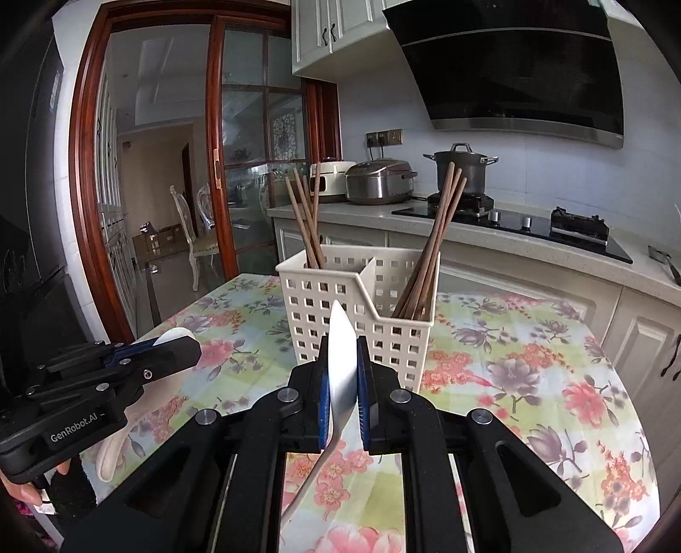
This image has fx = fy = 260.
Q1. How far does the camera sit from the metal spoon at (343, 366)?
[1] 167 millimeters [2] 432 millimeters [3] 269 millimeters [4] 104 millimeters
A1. [4] 104 millimeters

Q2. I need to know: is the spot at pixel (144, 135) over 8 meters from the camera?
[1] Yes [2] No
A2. [2] No

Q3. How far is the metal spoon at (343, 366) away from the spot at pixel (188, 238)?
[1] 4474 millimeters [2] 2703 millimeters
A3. [2] 2703 millimeters

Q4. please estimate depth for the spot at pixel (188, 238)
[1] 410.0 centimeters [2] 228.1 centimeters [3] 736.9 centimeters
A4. [2] 228.1 centimeters

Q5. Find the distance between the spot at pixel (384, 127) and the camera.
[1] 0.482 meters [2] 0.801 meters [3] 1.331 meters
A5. [3] 1.331 meters

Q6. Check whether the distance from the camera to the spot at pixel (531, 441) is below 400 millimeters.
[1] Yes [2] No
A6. [1] Yes

